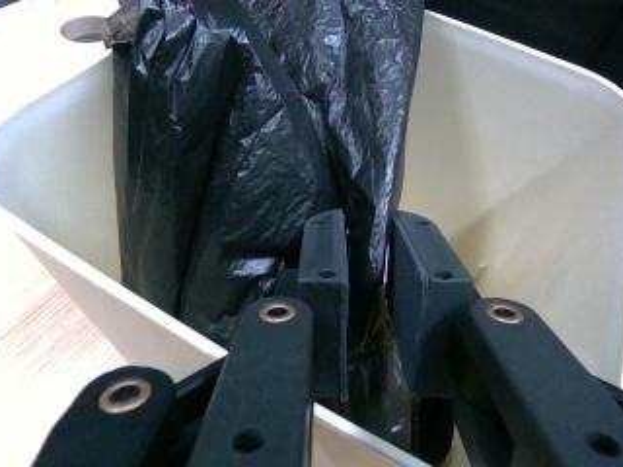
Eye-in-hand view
How far back from the lens is the spot at pixel (x=579, y=150) in cm?
About 16.2 cm
Quick check: how far is the spot at pixel (x=78, y=215) from the spot at pixel (x=559, y=90) in cm?
About 17.9 cm
distance from camera to the spot at pixel (x=180, y=76) in cm?
About 11.6 cm
I'm trying to figure out how much farther back the spot at pixel (x=78, y=215) is than the spot at pixel (x=250, y=318). Any idea in cm?
About 7.1 cm
how far away is the spot at pixel (x=65, y=341) from the camera in this shot
I need it in cm.
About 22.0 cm
What's the depth of the spot at pixel (x=287, y=59) in this frame in cm?
About 13.7 cm
So is the spot at pixel (x=559, y=90) further from the camera than 30 cm, would you say?
No
